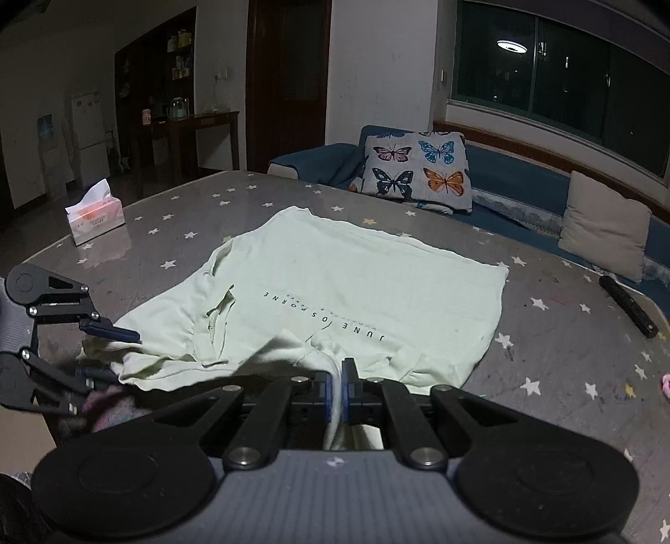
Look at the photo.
Input: What is the distance between the spot at (282, 38) and the pale green shirt near (356, 285), measured point to point?
Output: Estimated: 2.85 m.
Input: Pick the nearer of the spot at (544, 230) and the pale green shirt near (356, 285).
Output: The pale green shirt near (356, 285) sits closer.
Input: Which one is closer up, the spot at (557, 211) or the spot at (248, 285)?
Output: That would be the spot at (248, 285).
Input: Depth of the spot at (243, 156) minus depth of the spot at (348, 36)?
Output: Looks like 1.06 m.
Input: Find the distance between the spot at (245, 103) and the camera.
Output: 2.37 m.
Input: Give the depth of the spot at (282, 38) relative to the camera.
Output: Roughly 2.08 m from the viewpoint.
